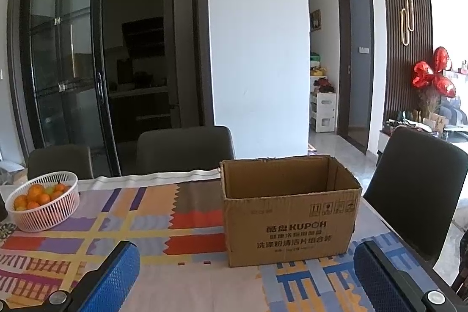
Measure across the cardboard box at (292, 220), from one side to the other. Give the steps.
Real span ≈ 20.4 cm
Opposite edges: (289, 157), (295, 260)
Span in pixels = √((295 − 289)² + (260 − 157)²) = 103 px
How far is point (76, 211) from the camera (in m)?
0.621
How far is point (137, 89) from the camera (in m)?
3.219
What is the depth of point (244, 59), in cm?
142.9
